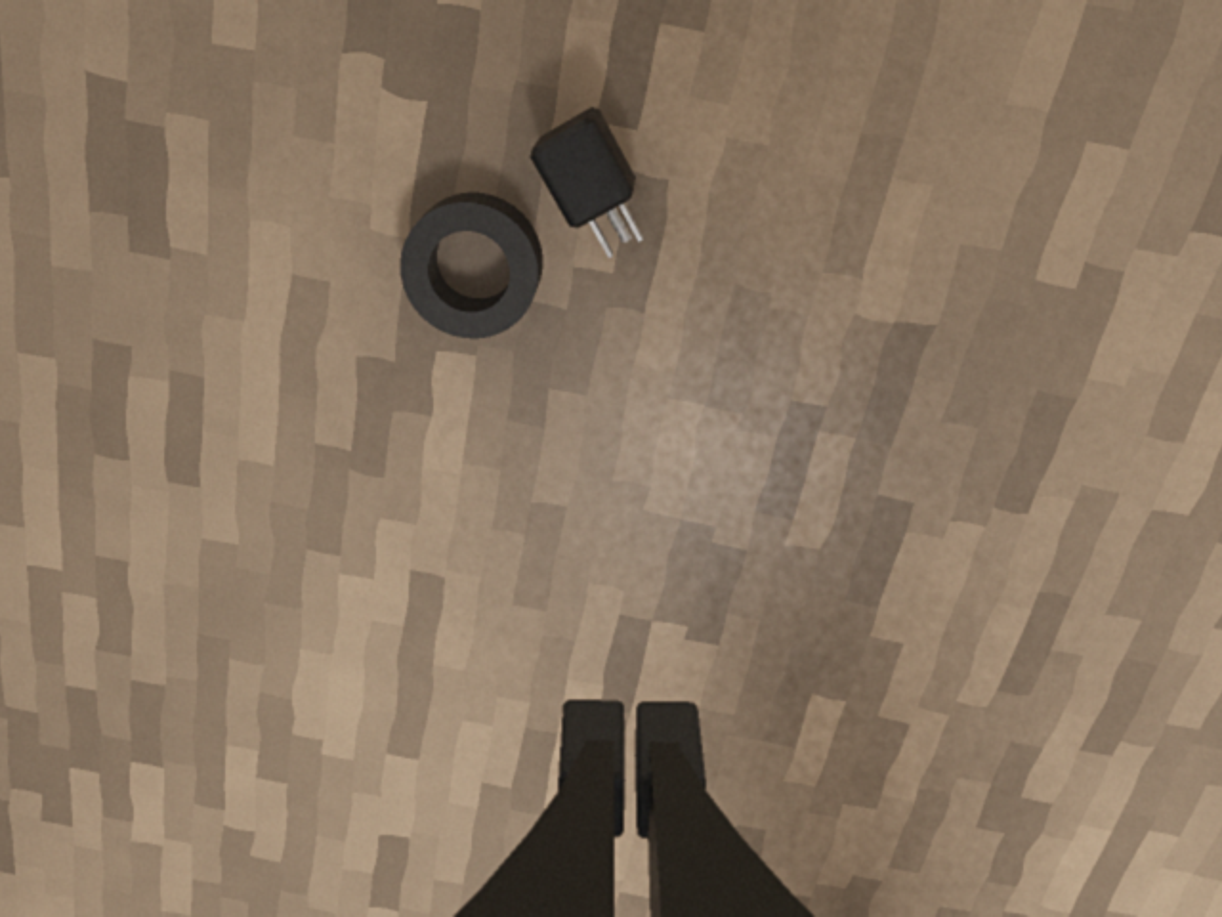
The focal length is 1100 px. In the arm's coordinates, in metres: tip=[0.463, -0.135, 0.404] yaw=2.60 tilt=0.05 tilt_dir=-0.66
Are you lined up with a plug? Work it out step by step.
Plug: at (587, 174)
Spot straight below the gripper: (655, 223)
Error right in the picture ~ -0.024 m
Error up in the picture ~ 0.025 m
Picture right, in the arm's axes = (cos(yaw), sin(yaw)) = (cos(2.60), sin(2.60)) = (-0.857, 0.516)
Picture up, in the arm's axes = (-sin(yaw), cos(yaw)) = (-0.516, -0.857)
Move = error right * picture right + error up * picture up = -0.024 * (-0.857, 0.516) + 0.025 * (-0.516, -0.857) = (0.008, -0.034) m
Goal = tip + move = (0.463, -0.135) + (0.008, -0.034) = (0.471, -0.169) m
Distance to move = sqrt(0.008**2 + (-0.034)**2) = 0.035 m
Lined up (within 0.02 m)? 0.035 >= 0.02, so no
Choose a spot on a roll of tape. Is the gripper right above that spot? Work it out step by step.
Roll of tape: at (459, 306)
Spot straight below the gripper: (655, 223)
Error right in the picture ~ -0.076 m
Error up in the picture ~ -0.031 m
Picture right, in the arm's axes = (cos(yaw), sin(yaw)) = (cos(2.60), sin(2.60)) = (-0.857, 0.516)
Picture up, in the arm's axes = (-sin(yaw), cos(yaw)) = (-0.516, -0.857)
Move = error right * picture right + error up * picture up = -0.076 * (-0.857, 0.516) + (-0.031) * (-0.516, -0.857) = (0.081, -0.013) m
Goal = tip + move = (0.463, -0.135) + (0.081, -0.013) = (0.544, -0.148) m
Distance to move = sqrt(0.081**2 + (-0.013)**2) = 0.082 m
Lined up (within 0.02 m)? 0.082 >= 0.02, so no
